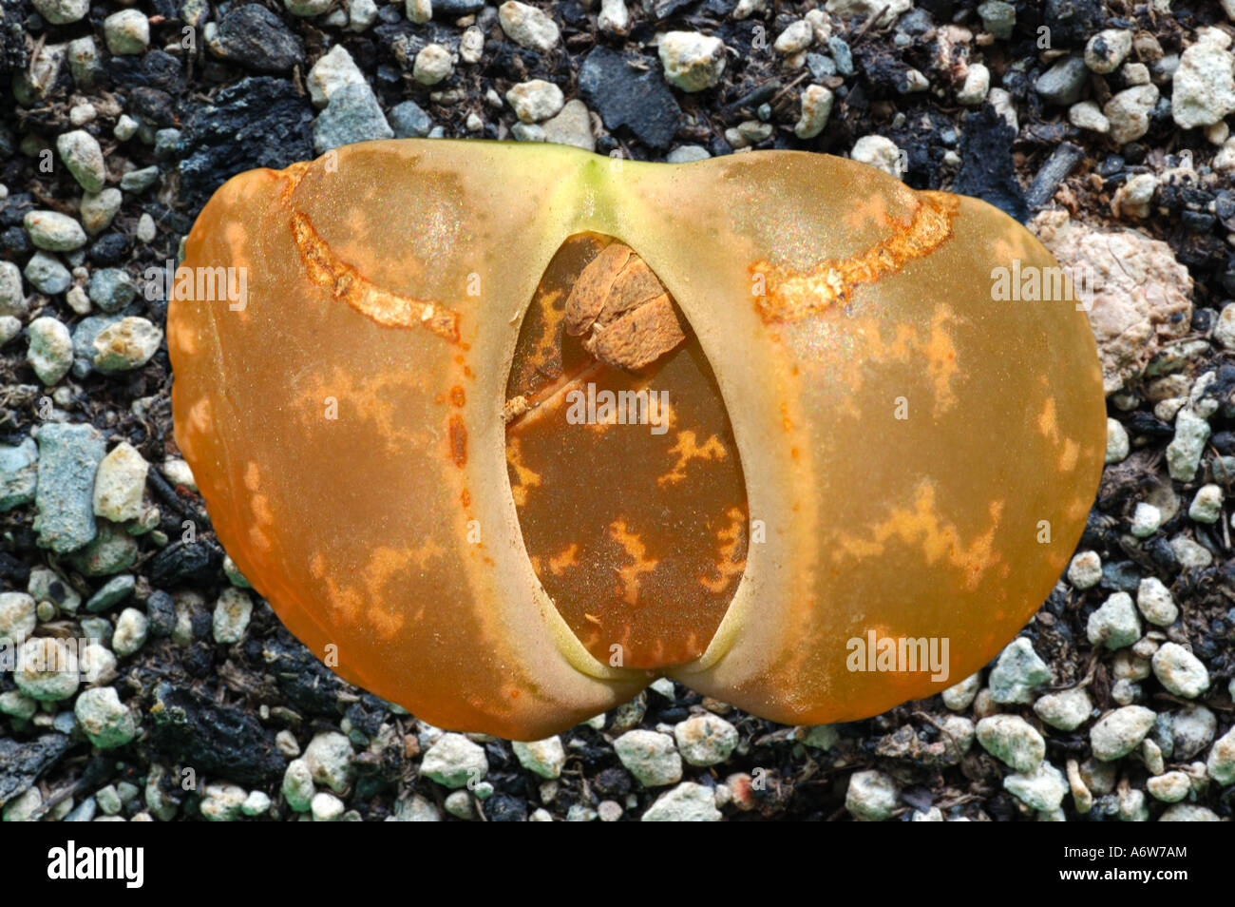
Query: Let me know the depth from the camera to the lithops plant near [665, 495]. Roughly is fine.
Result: 6 centimetres.
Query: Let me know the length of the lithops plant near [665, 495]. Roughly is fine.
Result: 3 centimetres.
